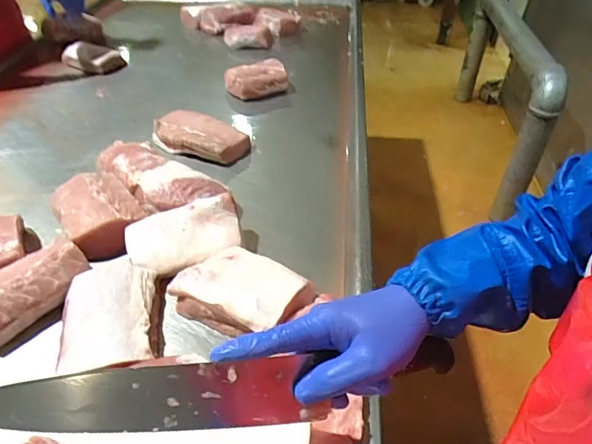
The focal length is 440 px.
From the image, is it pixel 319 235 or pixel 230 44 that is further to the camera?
pixel 230 44

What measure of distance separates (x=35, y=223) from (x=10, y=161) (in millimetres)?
250

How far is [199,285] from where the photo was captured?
2.090ft

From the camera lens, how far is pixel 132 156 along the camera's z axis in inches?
34.42

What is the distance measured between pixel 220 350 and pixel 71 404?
0.316 ft

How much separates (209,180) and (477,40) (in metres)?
2.312

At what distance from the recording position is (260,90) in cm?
118.7

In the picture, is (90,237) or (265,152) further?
(265,152)

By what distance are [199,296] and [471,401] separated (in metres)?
0.682

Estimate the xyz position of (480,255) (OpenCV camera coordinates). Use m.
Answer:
(0.148, 0.027, 0.351)

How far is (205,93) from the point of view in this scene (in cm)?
126.9

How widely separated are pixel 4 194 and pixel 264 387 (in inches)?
32.70

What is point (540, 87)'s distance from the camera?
1530mm

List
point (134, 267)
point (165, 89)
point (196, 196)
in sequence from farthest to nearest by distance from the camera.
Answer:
point (165, 89) > point (196, 196) > point (134, 267)

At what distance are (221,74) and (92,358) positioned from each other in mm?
978

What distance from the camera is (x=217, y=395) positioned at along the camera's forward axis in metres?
0.305

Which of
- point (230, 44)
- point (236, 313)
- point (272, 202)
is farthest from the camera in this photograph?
point (230, 44)

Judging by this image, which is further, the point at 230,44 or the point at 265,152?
the point at 230,44

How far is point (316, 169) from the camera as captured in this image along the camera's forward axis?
3.262 feet

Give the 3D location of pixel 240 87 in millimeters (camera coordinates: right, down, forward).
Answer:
(-151, -362, 1180)

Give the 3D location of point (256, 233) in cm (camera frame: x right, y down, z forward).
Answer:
(-7.3, 2.1, 79.5)

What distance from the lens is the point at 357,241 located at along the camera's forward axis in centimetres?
76.0

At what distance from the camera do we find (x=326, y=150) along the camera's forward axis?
1.036m
